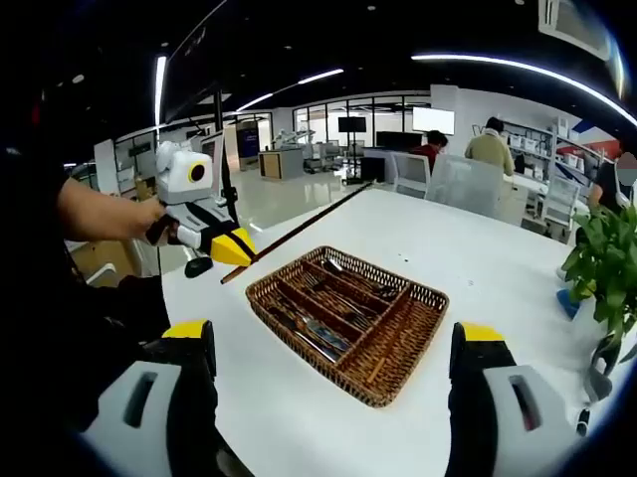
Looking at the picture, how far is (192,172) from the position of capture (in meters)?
0.214

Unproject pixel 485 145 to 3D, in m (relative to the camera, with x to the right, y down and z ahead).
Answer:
(1.586, -0.884, 1.601)

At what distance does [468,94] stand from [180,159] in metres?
5.958

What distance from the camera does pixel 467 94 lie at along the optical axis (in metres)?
3.594

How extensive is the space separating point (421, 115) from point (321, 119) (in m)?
4.507

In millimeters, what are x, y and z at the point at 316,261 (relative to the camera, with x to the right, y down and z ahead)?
(-41, 82, 558)

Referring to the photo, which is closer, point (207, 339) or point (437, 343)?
point (207, 339)

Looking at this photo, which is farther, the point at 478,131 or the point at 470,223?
the point at 478,131

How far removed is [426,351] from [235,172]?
7.536 metres

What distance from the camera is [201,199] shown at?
0.828ft

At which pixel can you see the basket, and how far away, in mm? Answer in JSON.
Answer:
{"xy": [392, 382], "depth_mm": 258}

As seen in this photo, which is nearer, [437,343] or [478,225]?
[437,343]

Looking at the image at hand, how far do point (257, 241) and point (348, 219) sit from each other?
1.227 feet

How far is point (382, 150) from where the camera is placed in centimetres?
453.1

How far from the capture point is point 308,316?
1.316 ft

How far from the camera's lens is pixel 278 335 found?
0.354 meters

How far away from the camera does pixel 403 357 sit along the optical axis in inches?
11.79

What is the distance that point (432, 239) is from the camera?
67.0 centimetres
